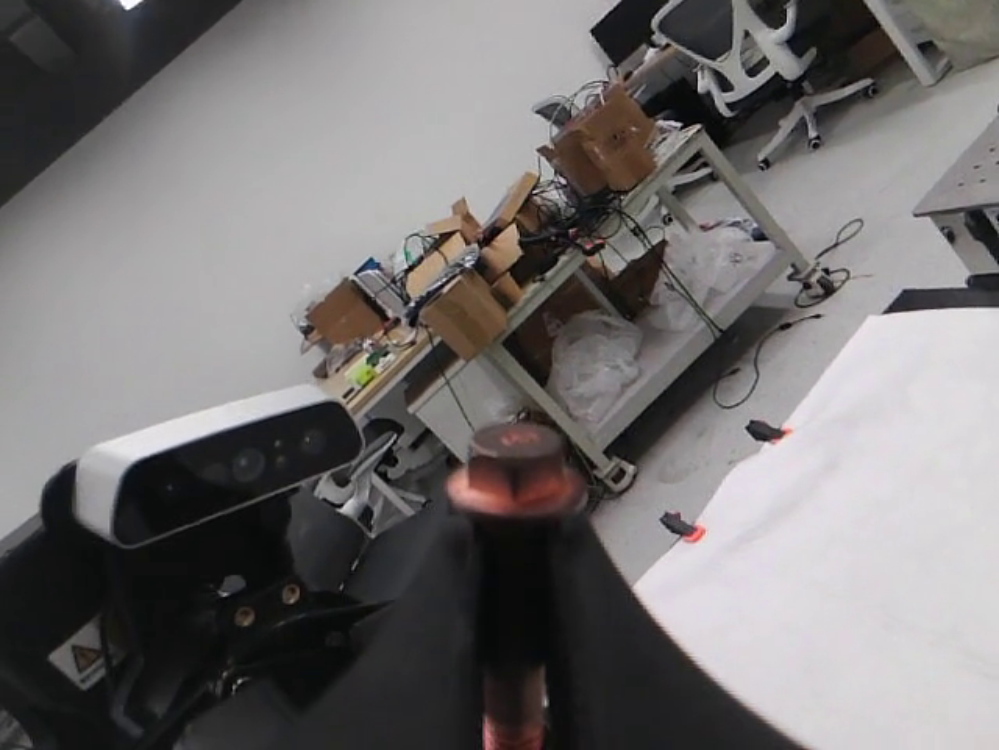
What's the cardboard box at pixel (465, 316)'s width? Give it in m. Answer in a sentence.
My estimate is 0.22 meters.
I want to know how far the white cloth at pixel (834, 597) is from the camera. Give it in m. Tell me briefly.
About 0.53 meters.
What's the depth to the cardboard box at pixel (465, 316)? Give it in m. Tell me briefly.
2.41 meters from the camera.
